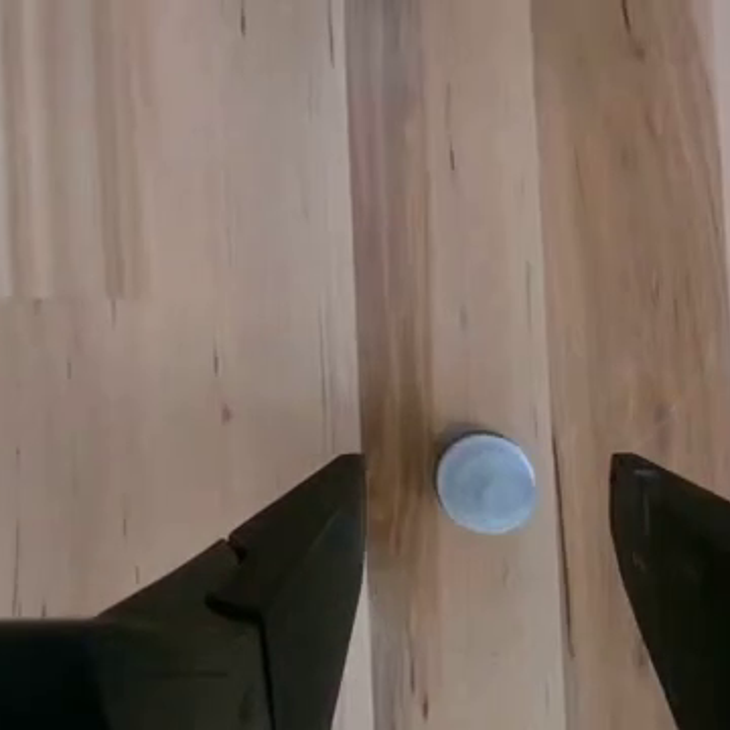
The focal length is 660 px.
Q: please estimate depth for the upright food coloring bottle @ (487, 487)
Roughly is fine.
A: 6 in
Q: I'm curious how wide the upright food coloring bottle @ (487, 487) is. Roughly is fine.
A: 1 in
